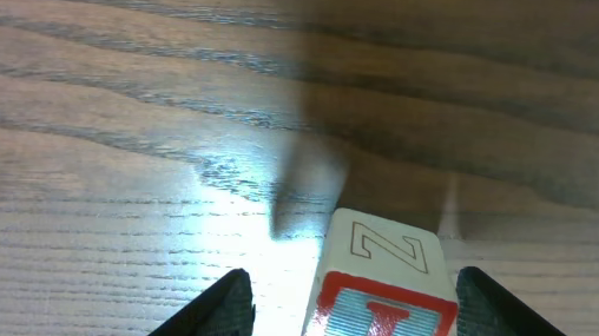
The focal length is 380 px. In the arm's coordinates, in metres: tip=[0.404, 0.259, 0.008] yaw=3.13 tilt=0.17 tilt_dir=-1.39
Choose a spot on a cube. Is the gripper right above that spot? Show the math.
Cube: pixel (382, 305)
Spot straight below the gripper: (348, 297)
Gap right in the image ≈ 0.008 m
Gap up in the image ≈ 0.009 m (measured in the arm's xy plane; from this camera angle, the point appears below the landing spot)
Image right, in the arm's axes = (cos(yaw), sin(yaw)) = (cos(3.13), sin(3.13)) = (-1.000, 0.012)
Image up, in the arm's axes = (-sin(yaw), cos(yaw)) = (-0.012, -1.000)
Move = gap right × image right + gap up × image up = 0.008 × (-1.000, 0.012) + 0.009 × (-0.012, -1.000) = (-0.008, -0.009) m
New position = tip + move = (0.404, 0.259) + (-0.008, -0.009) = (0.396, 0.250) m
Length of the move = √((-0.008)² + (-0.009)²) = 0.012 m
Lined up (within 0.02 m)? 0.012 < 0.02, so yes
